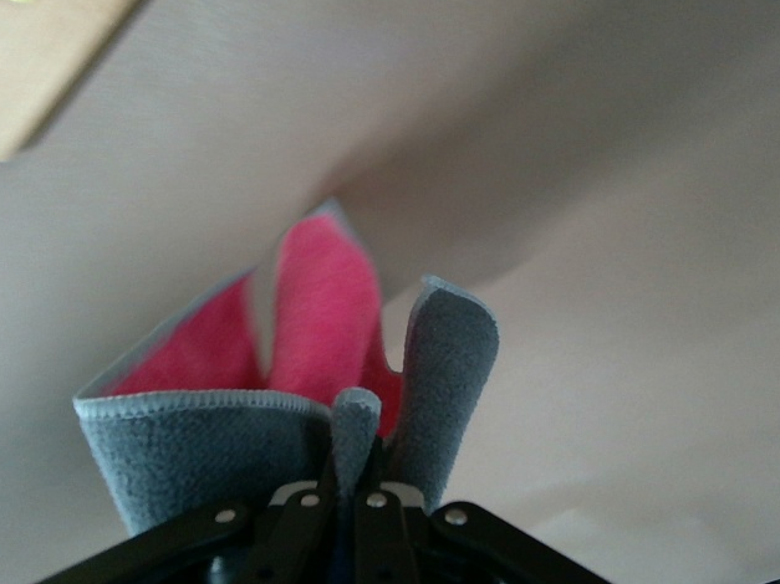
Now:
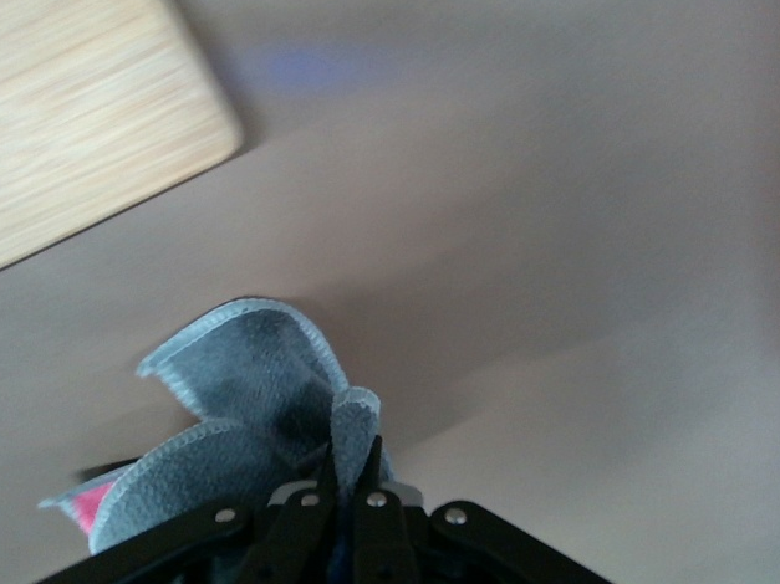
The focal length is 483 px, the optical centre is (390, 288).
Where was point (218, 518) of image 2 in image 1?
on the gripper
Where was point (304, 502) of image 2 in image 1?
on the gripper
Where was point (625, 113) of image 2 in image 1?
out of view
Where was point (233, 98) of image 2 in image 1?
out of view
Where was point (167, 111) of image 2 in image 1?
out of view
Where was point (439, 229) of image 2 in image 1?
out of view
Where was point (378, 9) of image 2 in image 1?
out of view
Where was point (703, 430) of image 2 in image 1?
out of view
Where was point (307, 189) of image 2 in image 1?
out of view
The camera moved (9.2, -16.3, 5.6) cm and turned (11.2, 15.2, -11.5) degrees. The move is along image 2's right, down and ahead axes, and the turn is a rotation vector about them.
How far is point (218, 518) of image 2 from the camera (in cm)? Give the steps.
Match in image 1: it moves with the camera, so can't triangulate
Estimated depth ≈ 10.7 cm
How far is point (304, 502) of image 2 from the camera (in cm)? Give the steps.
Match in image 1: it moves with the camera, so can't triangulate
Estimated depth ≈ 11.5 cm
